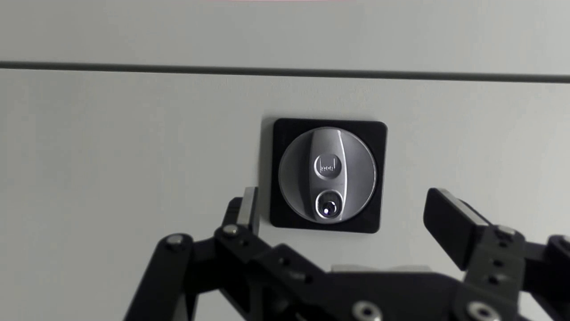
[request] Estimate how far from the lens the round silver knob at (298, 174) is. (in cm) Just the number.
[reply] 23.5
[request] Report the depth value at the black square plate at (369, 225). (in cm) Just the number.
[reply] 23.7
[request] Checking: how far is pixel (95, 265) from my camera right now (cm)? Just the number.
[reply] 26.0
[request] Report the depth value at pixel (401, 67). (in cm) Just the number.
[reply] 23.4
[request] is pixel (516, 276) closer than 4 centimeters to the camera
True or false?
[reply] False
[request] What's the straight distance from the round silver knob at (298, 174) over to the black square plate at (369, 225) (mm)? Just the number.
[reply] 68
